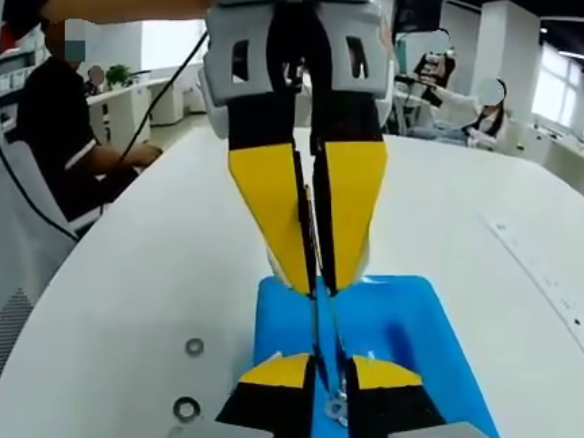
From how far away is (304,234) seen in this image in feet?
0.28

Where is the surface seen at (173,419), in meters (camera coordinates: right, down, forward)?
(-0.083, 0.128, 0.141)

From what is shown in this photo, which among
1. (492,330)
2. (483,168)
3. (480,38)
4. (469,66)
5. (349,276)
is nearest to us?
(349,276)

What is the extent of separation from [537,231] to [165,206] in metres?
0.58

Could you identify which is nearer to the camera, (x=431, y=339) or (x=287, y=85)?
(x=287, y=85)

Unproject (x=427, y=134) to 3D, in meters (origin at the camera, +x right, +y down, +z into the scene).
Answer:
(1.040, -0.675, 1.984)

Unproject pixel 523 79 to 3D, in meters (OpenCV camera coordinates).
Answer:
(3.245, -2.120, 2.746)

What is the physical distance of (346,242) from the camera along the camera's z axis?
0.275 feet

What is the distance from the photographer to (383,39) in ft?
0.34

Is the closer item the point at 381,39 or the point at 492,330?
the point at 381,39

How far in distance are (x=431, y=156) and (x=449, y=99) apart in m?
1.72

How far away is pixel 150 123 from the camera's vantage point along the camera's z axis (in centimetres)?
369.8

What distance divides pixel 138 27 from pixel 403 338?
18.074ft

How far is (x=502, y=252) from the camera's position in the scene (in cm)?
30.0

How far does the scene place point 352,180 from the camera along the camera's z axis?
86 millimetres

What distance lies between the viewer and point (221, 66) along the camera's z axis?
0.10 metres

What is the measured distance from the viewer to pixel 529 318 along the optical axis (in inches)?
7.98

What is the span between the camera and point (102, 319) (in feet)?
0.67

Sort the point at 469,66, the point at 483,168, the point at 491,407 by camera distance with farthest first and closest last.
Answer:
1. the point at 469,66
2. the point at 483,168
3. the point at 491,407

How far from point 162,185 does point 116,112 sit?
3326 mm

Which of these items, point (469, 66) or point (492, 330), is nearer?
point (492, 330)

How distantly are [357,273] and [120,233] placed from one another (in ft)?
1.08

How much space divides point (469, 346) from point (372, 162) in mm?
201
